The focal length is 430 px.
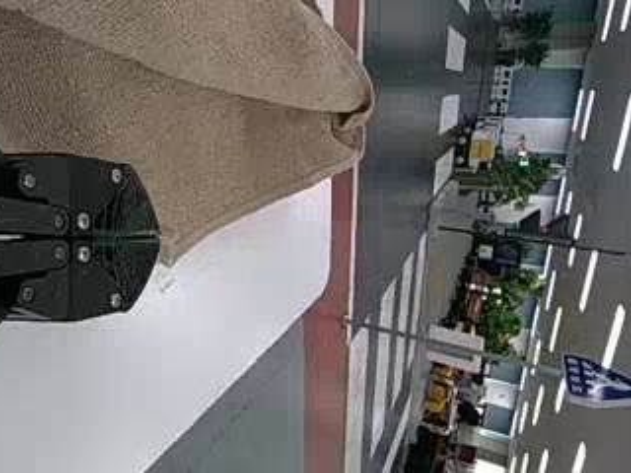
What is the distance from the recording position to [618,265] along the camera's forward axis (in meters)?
6.38

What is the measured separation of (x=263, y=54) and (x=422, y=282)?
6625 millimetres

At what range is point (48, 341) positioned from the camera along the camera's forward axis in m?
0.25

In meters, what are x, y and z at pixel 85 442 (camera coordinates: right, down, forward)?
(-0.155, 0.139, 0.281)

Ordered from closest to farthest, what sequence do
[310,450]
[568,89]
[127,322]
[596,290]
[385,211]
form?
[127,322] → [310,450] → [385,211] → [596,290] → [568,89]

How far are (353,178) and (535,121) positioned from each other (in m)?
11.91

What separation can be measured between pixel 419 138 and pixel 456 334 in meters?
3.55

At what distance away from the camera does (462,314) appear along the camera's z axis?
35.248 feet

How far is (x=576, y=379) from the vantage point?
8.927 feet

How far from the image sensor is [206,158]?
29.1cm

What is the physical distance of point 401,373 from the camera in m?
6.16

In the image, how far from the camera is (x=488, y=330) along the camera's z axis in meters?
9.76

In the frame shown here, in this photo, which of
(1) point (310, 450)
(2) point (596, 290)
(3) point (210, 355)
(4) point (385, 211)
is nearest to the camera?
(3) point (210, 355)

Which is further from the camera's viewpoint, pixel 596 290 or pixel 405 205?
pixel 596 290

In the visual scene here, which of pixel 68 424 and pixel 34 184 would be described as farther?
pixel 68 424

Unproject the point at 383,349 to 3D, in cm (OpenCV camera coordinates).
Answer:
(76.9, 129.1, 490.5)

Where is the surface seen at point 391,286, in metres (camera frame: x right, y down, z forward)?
(0.843, 0.562, 4.823)

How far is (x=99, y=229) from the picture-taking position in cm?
17.0

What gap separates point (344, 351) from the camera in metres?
3.66

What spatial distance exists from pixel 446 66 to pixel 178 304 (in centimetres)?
661.1

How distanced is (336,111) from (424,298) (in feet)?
22.79

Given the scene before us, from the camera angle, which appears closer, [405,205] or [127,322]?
[127,322]
